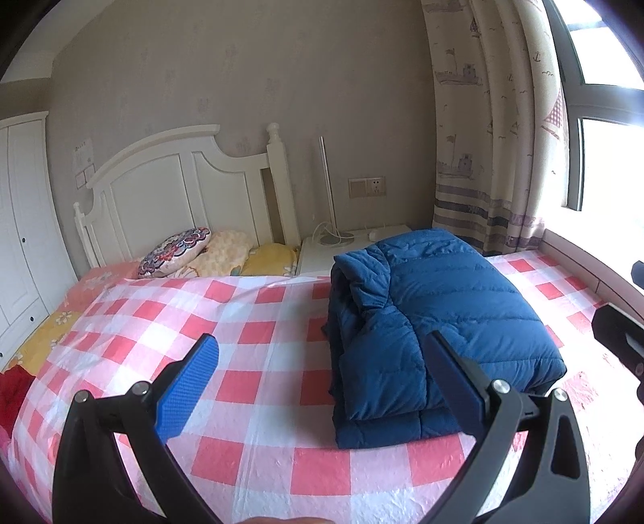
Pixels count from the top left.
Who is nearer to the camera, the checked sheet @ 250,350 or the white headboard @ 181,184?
checked sheet

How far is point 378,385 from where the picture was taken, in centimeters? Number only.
18.2

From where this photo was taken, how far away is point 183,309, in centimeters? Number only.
43.1

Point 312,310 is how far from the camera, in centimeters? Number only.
43.5

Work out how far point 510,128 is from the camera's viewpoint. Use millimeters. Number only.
463

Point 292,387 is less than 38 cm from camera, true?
yes

